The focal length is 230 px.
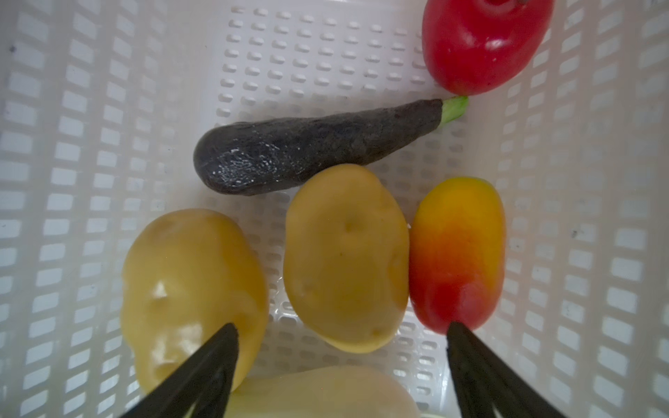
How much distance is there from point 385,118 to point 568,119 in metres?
0.09

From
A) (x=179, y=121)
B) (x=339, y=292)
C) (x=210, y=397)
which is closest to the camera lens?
(x=210, y=397)

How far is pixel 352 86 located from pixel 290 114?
4.5cm

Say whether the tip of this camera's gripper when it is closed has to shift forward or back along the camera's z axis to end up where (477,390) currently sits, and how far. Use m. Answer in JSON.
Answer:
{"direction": "back", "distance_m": 0.017}

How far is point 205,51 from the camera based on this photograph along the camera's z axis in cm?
15.3

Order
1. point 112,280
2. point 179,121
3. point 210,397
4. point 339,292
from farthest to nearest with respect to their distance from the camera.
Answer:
point 179,121
point 112,280
point 339,292
point 210,397

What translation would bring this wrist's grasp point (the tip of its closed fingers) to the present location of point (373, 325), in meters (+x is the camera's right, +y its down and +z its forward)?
(0.015, 0.003, 0.015)

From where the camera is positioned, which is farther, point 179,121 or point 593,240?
point 179,121

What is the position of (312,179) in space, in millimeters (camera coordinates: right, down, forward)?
(-15, -11, 119)

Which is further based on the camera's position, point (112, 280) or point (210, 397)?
point (112, 280)

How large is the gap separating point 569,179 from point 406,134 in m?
0.08

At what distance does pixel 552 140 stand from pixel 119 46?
0.711ft

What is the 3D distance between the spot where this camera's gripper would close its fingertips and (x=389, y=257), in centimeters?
3.7

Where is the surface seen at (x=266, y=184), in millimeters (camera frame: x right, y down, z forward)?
(-42, -9, 129)

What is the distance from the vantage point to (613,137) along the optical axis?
9.3cm

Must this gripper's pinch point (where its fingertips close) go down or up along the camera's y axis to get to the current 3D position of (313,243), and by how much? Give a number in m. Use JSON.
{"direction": "up", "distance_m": 0.033}

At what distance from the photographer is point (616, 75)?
0.09 m

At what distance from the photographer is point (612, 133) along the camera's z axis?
9.3 cm

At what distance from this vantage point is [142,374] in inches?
4.16

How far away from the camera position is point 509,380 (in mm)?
67

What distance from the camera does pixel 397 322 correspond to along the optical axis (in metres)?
0.12

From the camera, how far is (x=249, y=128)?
123mm

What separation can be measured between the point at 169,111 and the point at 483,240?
0.612 ft

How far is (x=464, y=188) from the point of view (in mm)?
121

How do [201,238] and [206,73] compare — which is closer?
[201,238]

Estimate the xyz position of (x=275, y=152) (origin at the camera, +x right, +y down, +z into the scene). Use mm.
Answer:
(-35, -25, 122)

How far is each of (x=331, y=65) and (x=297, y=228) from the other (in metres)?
0.11
